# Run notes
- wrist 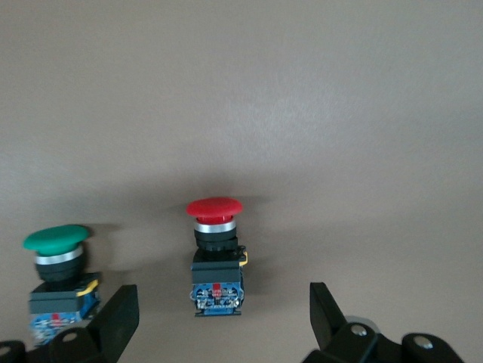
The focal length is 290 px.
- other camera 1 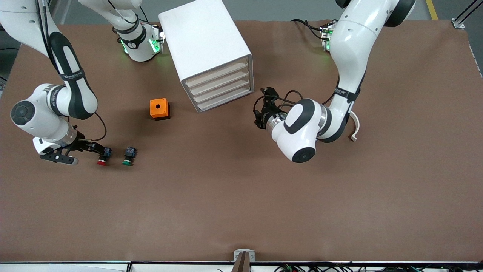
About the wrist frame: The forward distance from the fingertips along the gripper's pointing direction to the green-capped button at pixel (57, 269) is 1.5 inches.
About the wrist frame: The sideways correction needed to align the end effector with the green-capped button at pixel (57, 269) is 4.6 inches to the left.
